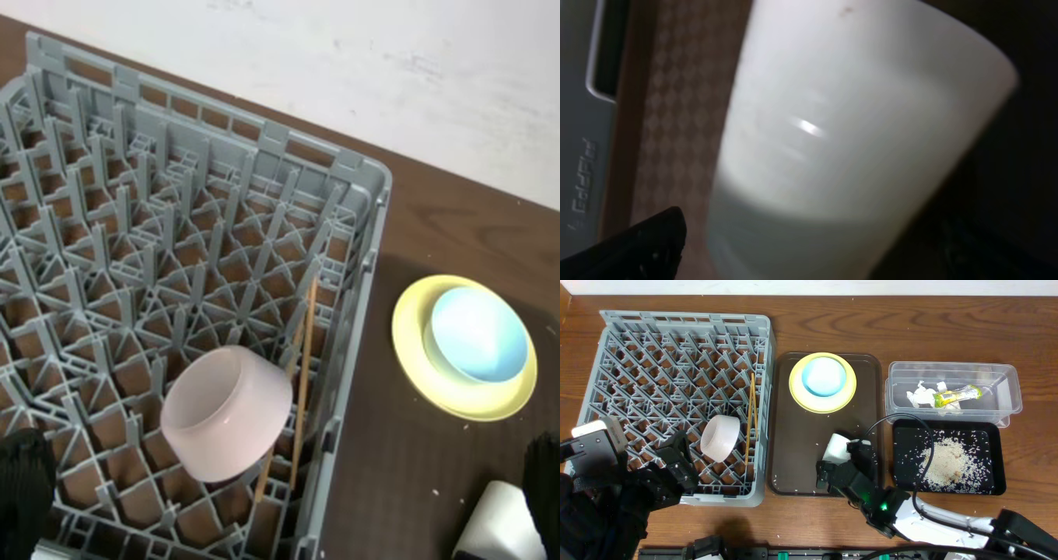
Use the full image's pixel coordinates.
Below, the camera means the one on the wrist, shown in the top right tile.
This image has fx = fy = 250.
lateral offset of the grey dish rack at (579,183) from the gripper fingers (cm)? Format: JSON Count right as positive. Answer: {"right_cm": -15.7}
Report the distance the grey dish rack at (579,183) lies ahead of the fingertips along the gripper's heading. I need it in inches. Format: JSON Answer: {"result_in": 2.8}
